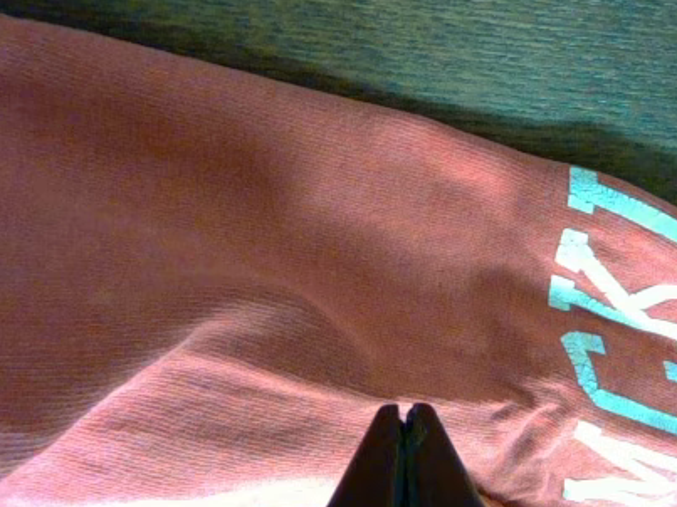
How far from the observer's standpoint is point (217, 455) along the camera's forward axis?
0.117 m

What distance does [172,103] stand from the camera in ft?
0.340

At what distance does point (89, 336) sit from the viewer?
0.358 feet

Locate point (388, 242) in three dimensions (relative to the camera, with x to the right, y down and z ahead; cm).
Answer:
(1.1, -0.2, 11.4)

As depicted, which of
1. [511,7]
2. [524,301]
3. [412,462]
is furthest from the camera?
[524,301]

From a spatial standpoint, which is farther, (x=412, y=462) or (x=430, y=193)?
(x=430, y=193)

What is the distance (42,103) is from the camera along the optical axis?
103mm

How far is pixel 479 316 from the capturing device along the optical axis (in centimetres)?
11.9

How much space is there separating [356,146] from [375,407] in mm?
54

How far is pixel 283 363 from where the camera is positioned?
0.112 metres

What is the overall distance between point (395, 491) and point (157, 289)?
6.4 cm

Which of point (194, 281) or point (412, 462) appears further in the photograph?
point (194, 281)

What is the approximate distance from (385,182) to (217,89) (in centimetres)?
3.6

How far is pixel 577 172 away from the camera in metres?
0.111

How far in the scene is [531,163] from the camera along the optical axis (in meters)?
0.110

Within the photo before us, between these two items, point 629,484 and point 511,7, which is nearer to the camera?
point 511,7

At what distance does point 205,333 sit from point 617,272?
89 mm

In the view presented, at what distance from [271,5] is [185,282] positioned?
0.177 ft

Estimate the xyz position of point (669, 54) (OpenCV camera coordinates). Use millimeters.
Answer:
(66, -40, 99)

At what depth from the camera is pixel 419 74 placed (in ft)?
0.340

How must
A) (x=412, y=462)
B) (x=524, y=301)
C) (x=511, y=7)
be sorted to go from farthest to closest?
1. (x=524, y=301)
2. (x=511, y=7)
3. (x=412, y=462)

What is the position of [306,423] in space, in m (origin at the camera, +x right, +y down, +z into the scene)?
(-0.006, 0.035, 0.116)

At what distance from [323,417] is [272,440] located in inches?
0.45
